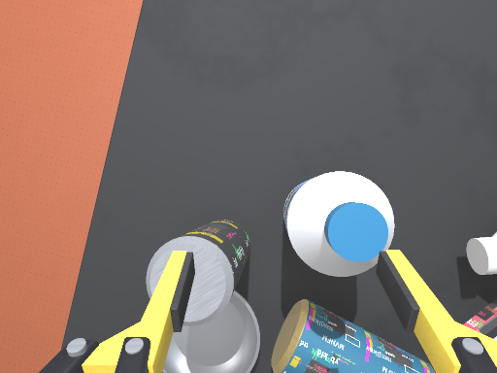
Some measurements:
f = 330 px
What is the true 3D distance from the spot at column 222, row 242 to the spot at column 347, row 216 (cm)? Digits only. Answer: 8.4
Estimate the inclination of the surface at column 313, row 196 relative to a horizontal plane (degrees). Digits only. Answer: 55
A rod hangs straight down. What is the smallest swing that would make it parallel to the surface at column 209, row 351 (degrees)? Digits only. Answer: 90
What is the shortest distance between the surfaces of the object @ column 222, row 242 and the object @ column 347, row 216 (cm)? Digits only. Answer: 3.7
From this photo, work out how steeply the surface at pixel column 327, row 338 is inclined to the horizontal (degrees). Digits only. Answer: 39
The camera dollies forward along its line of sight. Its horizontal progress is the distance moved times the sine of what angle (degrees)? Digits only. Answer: 5
